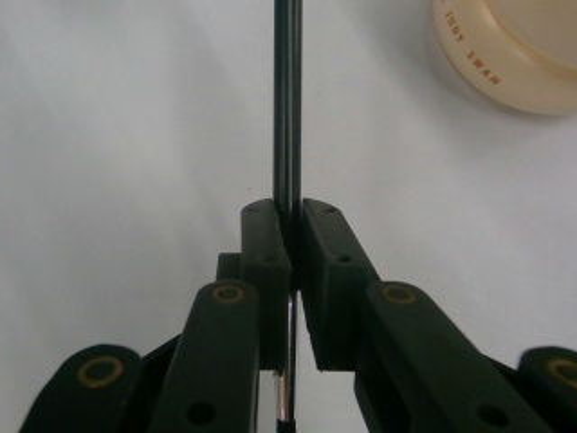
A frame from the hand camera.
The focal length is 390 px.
1. depth from camera for point 523,156
190 millimetres
2. depth of the rod at 285,100
89 millimetres
3. For this image, determine the depth of point 460,18.
169 millimetres
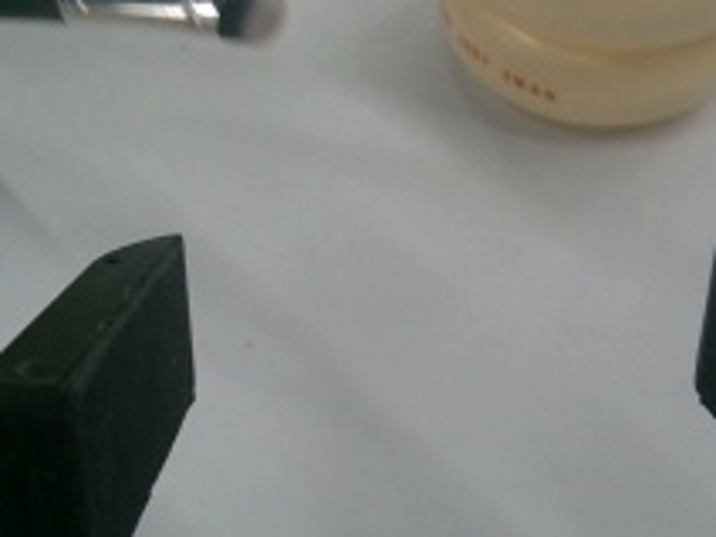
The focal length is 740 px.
4. depth from camera for point 21,116
256 millimetres
5. depth of point 59,8
165 millimetres
6. For this image, determine the depth of point 569,221.
215 millimetres
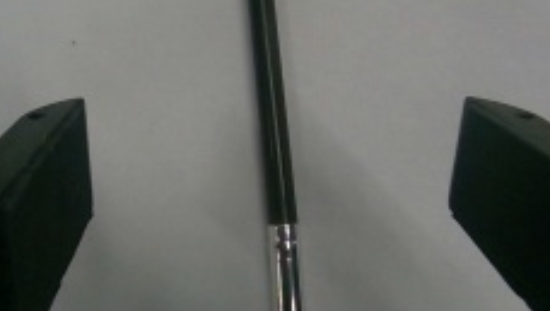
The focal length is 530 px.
7. depth from camera for point 490,138
92 millimetres
8. depth of the silver ferrule at 288,290
137 millimetres
9. For this image, determine the depth of the thin black brush at 266,47.
142 millimetres
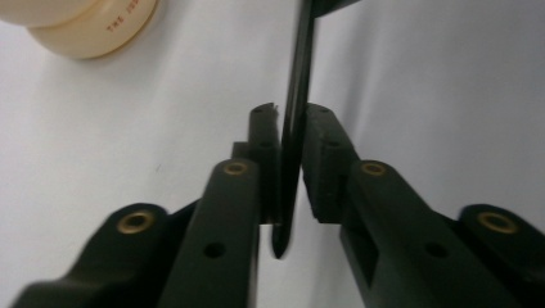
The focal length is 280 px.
10. depth from camera for point 223,36
179 millimetres
11. depth of point 496,31
136 millimetres
12. For this image, determine the depth of point 170,21.
195 millimetres
